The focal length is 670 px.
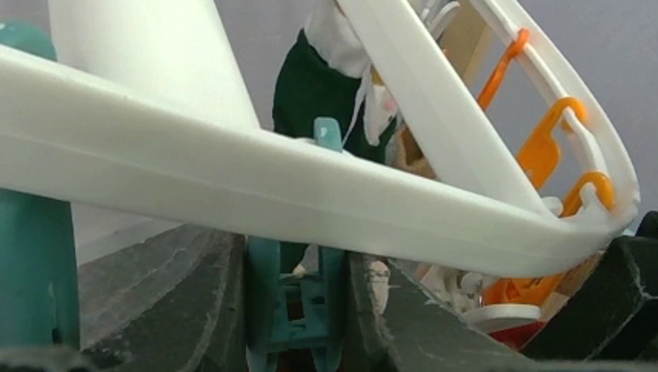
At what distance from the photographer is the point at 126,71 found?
9.5cm

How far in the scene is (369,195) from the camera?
0.11m

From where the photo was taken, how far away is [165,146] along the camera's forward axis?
0.09 metres

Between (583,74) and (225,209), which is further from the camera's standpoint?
(583,74)

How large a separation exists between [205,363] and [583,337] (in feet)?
0.38

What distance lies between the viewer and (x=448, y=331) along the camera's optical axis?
8.5 centimetres

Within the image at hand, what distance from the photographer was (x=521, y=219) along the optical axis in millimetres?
131

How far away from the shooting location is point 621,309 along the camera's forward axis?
152 millimetres

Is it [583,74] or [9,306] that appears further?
[583,74]

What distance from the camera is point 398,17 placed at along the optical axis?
182 millimetres

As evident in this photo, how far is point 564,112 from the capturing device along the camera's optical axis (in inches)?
9.37

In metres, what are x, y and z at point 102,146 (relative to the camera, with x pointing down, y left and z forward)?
(-0.005, 0.028, 0.081)

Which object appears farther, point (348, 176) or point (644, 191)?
point (644, 191)

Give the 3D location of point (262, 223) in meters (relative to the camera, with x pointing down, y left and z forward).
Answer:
(0.005, 0.010, 0.100)

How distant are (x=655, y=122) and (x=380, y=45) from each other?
1.810 feet

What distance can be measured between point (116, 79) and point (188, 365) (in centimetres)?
4.5

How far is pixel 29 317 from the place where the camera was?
104 mm

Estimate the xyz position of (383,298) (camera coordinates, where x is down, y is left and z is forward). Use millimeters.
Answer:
(16, -8, 97)

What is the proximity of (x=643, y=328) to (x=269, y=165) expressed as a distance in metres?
0.10

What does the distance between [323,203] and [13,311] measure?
51mm
